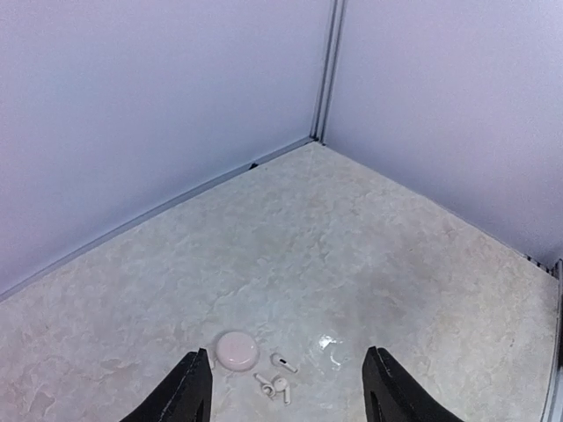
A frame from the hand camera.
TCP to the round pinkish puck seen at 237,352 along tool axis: 16.3 centimetres.
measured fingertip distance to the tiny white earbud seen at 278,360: 27.5 centimetres.
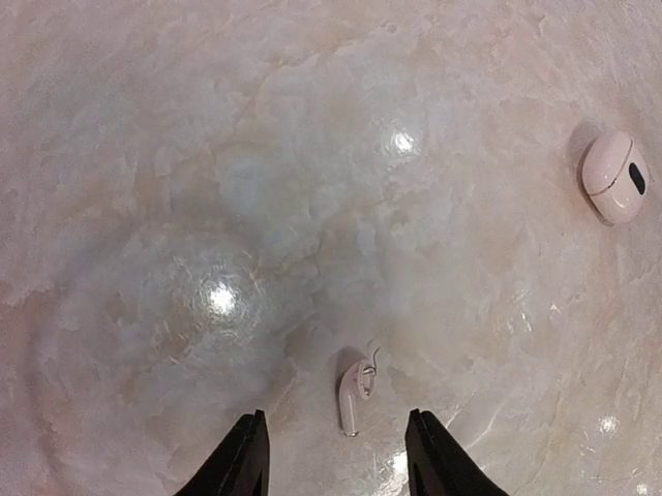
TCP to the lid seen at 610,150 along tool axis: 9.7 centimetres.
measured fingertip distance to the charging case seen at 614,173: 18.1 centimetres.
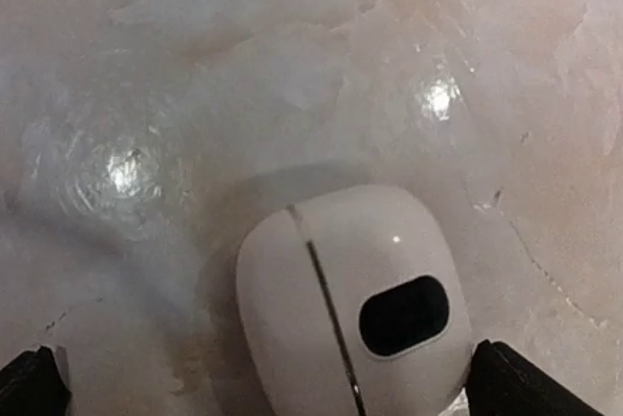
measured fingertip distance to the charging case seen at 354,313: 2.5 centimetres.
